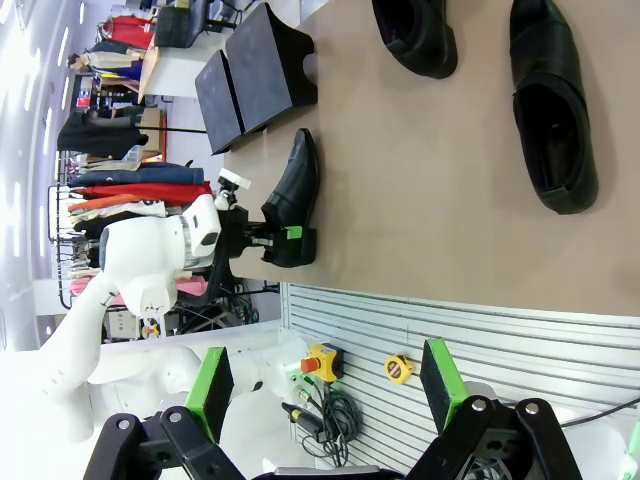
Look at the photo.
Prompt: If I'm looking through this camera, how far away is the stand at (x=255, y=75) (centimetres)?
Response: 72.9 cm.

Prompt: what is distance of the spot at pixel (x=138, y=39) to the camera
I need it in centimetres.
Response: 338.4 cm.

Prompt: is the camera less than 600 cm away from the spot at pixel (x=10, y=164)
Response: Yes.

